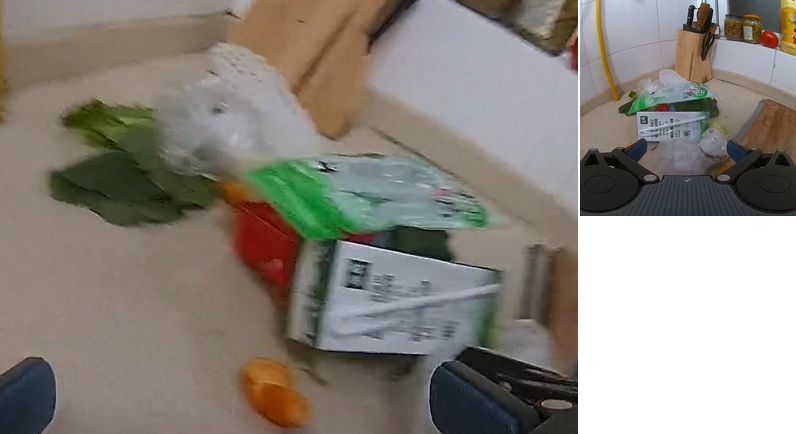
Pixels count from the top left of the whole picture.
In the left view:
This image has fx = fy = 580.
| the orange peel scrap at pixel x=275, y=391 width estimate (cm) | 2.3 |
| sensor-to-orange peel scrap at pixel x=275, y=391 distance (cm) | 25.6 |
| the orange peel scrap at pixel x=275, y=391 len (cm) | 3.7 |
